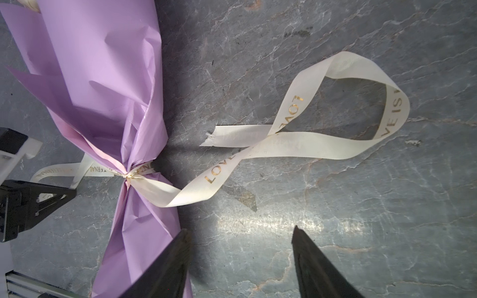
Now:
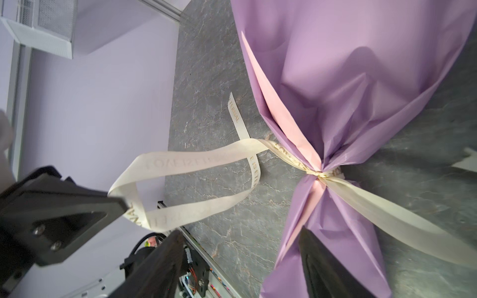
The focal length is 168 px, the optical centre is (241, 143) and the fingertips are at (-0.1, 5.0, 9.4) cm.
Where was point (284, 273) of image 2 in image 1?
[113, 270]
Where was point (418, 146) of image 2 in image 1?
[192, 136]
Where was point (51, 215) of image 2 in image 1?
out of view
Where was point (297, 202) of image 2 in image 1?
[116, 204]
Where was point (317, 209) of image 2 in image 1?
[128, 204]
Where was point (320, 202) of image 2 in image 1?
[129, 197]
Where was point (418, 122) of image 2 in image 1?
[188, 120]
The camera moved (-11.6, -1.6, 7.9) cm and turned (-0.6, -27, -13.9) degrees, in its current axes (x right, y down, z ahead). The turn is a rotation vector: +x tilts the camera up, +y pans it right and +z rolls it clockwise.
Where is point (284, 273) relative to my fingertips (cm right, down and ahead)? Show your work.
In image 1: (113, 270)
Lens distortion: small
Corrected for the turn = (113, 270) rotated by (0.6, 27, 13.9) degrees = (191, 222)
Parallax in x = 191 − 284 = -93 px
Pixels from centre = 191 − 241 = -50 px
Depth = (focal length × move right − pixels from centre × move ahead) / parallax = (168 × (-11.6) − (-50) × 7.9) / (-93) = (-1948.8 − (-395)) / (-93) = -1553.8 / (-93) = 16.7 cm
Right of the camera ≈ 4.4 cm
Down from the camera ≈ 12.1 cm
Offset = (right, down, depth) − fingertips = (4.4, 12.1, 16.7) − (-0.1, 5.0, 9.4) = (4.5, 7.1, 7.3) cm
Is that point where the fingertips would close? no
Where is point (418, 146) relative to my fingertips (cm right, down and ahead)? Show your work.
In image 1: (192, 136)
Lens distortion: small
Corrected for the turn = (192, 136) rotated by (0.6, 27, 13.9) degrees = (275, 133)
Parallax in x = 275 − 418 = -143 px
Pixels from centre = 275 − 241 = 34 px
Depth = (focal length × move right − pixels from centre × move ahead) / parallax = (168 × (-11.6) − 34 × 7.9) / (-143) = (-1948.8 − 268.6) / (-143) = -2217.4 / (-143) = 15.5 cm
Right of the camera ≈ 16.5 cm
Down from the camera ≈ 0.3 cm
Offset = (right, down, depth) − fingertips = (16.5, 0.3, 15.5) − (-0.1, 5.0, 9.4) = (16.6, -4.7, 6.1) cm
Is that point where the fingertips would close? no
